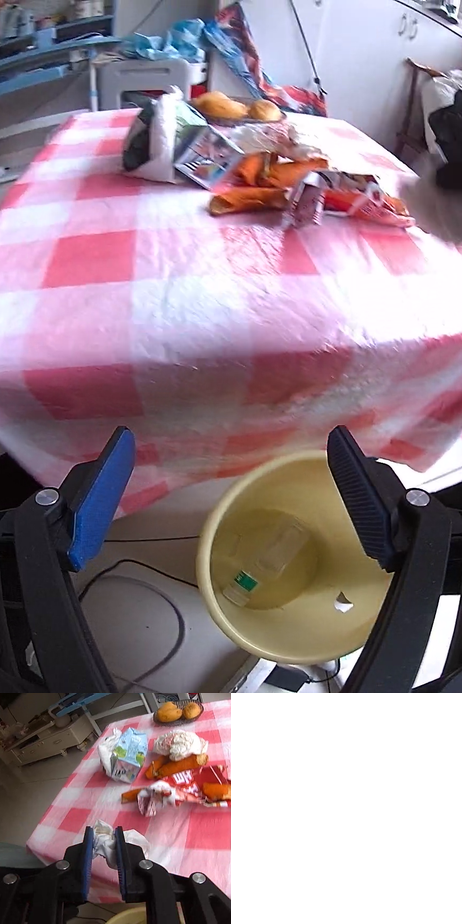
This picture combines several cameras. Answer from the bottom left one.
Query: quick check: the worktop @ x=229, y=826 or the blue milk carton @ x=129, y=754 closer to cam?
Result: worktop
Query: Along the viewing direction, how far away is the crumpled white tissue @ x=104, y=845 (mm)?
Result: 112
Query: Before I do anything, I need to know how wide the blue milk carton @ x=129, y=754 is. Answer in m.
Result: 0.058
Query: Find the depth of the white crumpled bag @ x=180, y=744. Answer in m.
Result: 0.242
